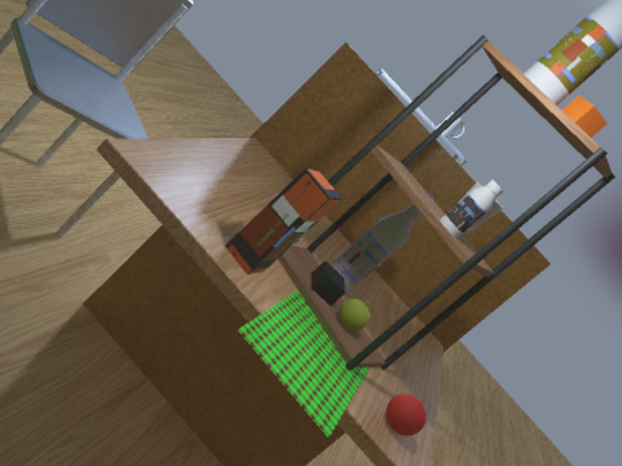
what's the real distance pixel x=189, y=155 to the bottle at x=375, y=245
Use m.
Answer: That's roughly 0.45 metres.
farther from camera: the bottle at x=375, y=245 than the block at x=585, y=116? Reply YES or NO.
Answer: YES.
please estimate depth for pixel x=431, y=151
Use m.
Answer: Around 1.82 metres.
